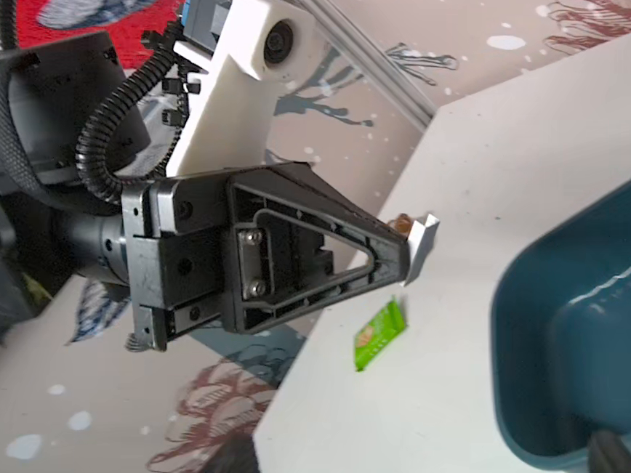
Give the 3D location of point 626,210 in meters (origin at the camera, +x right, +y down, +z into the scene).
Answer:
(0.230, -0.017, 0.325)

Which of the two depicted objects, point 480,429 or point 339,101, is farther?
point 339,101

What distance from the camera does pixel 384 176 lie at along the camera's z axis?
0.940m

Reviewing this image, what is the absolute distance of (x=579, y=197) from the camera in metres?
0.447

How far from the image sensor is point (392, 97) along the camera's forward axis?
3.072ft

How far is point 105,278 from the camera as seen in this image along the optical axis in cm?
27.6

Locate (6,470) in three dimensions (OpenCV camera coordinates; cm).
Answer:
(-37.1, 26.7, 75.1)

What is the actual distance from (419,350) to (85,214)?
37.1cm

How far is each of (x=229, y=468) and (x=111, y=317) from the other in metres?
0.748

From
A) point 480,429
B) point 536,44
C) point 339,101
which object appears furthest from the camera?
point 339,101

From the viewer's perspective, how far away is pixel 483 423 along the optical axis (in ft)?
1.353

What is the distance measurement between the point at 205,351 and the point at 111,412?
135 mm

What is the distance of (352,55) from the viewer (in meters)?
0.903

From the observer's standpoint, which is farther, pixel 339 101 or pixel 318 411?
pixel 339 101

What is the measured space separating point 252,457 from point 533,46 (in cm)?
71.5

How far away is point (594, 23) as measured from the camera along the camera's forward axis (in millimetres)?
563

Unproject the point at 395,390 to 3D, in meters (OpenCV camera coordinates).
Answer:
(0.091, 0.153, 0.541)

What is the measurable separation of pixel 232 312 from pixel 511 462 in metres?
0.265

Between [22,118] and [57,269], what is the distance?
82 millimetres

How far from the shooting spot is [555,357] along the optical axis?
1.224 feet

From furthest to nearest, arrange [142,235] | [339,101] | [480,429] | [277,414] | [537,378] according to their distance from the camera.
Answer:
[339,101]
[277,414]
[480,429]
[537,378]
[142,235]

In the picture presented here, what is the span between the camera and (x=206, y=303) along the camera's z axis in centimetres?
23.3
